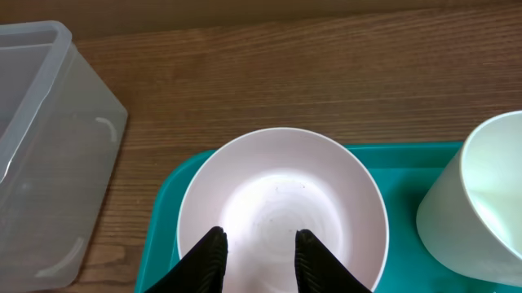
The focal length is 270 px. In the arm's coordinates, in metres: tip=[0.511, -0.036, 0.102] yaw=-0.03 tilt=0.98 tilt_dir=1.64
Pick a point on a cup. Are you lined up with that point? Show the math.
Cup: at (470, 208)
Going straight down, the gripper lands at: (278, 265)
Gap right in the image ~ 0.084 m
Gap up in the image ~ 0.013 m
Image right, in the arm's axes = (cos(yaw), sin(yaw)) = (cos(-0.03), sin(-0.03)) = (1.000, -0.030)
Image up, in the arm's axes = (-sin(yaw), cos(yaw)) = (0.030, 1.000)
Move = gap right * image right + gap up * image up = 0.084 * (1.000, -0.030) + 0.013 * (0.030, 1.000) = (0.084, 0.010) m
New position = tip + move = (0.511, -0.036) + (0.084, 0.010) = (0.595, -0.026) m
Distance to move = sqrt(0.084**2 + 0.010**2) = 0.085 m
Lined up (within 0.02 m)? 0.085 >= 0.02, so no
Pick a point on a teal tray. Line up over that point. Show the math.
Teal tray: at (404, 165)
Going straight down, the gripper lands at: (278, 265)
Gap right in the image ~ 0.097 m
Gap up in the image ~ 0.069 m
Image right, in the arm's axes = (cos(yaw), sin(yaw)) = (cos(-0.03), sin(-0.03)) = (1.000, -0.030)
Image up, in the arm's axes = (-sin(yaw), cos(yaw)) = (0.030, 1.000)
Move = gap right * image right + gap up * image up = 0.097 * (1.000, -0.030) + 0.069 * (0.030, 1.000) = (0.099, 0.066) m
New position = tip + move = (0.511, -0.036) + (0.099, 0.066) = (0.610, 0.030) m
Distance to move = sqrt(0.099**2 + 0.066**2) = 0.119 m
Lined up to begin with (within 0.02 m)? 0.119 >= 0.02, so no
